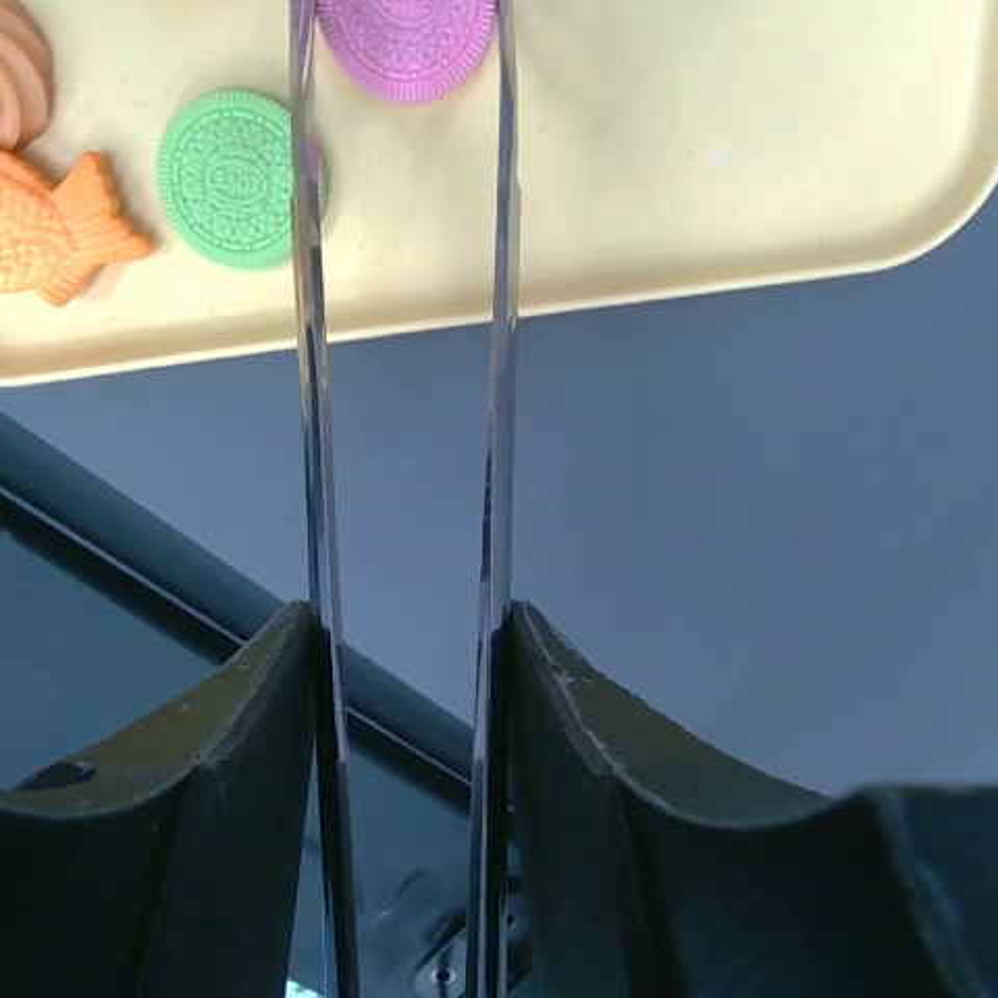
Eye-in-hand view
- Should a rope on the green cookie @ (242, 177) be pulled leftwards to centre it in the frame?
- No.
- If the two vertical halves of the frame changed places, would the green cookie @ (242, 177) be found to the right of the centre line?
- Yes.
